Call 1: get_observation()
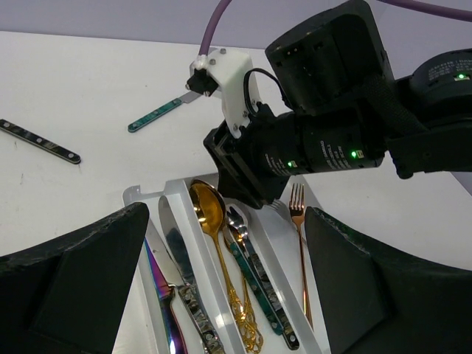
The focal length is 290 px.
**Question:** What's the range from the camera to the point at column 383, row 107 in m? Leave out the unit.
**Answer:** 0.189

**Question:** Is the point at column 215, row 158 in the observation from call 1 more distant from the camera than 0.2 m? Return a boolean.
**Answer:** true

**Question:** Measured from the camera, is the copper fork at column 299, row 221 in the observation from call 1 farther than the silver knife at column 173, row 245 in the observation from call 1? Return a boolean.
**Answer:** true

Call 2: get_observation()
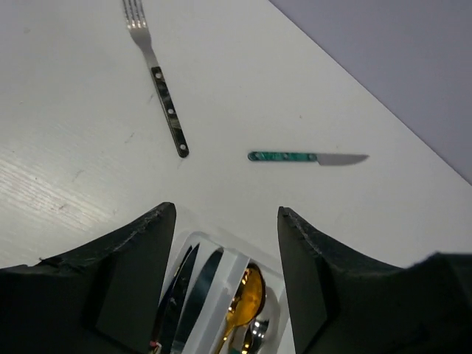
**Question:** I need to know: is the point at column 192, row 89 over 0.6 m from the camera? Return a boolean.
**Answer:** false

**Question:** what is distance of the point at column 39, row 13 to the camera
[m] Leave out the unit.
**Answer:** 0.316

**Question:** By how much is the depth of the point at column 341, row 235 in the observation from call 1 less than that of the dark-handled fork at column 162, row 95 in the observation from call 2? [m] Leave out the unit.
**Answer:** 0.250

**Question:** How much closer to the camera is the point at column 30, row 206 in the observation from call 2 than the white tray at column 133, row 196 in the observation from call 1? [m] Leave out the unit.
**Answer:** 0.085

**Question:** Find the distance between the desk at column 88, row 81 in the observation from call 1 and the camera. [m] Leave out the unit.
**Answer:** 0.481

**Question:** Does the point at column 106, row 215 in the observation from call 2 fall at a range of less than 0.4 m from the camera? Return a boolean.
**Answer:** true

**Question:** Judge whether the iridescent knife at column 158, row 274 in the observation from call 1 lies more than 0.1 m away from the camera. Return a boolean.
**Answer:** true

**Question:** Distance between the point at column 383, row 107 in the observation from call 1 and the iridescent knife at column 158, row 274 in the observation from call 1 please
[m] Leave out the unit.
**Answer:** 0.277

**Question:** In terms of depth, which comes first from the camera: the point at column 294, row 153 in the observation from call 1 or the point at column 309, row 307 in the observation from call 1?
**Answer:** point at column 294, row 153 in the observation from call 1

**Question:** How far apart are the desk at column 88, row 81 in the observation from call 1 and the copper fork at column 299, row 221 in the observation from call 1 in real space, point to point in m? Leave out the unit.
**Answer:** 0.410

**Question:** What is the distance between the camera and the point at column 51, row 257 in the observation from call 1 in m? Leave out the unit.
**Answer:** 0.078

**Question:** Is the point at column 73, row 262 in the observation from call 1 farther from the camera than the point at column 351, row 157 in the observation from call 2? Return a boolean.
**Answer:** false

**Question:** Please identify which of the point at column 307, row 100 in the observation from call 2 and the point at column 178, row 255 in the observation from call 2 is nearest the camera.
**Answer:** point at column 178, row 255 in the observation from call 2

